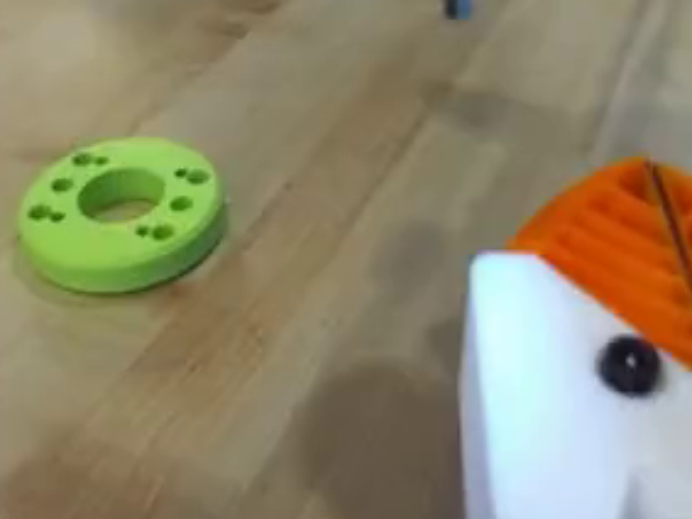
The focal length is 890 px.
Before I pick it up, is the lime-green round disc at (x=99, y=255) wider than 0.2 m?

Nope

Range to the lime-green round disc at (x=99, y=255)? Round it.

~37 cm

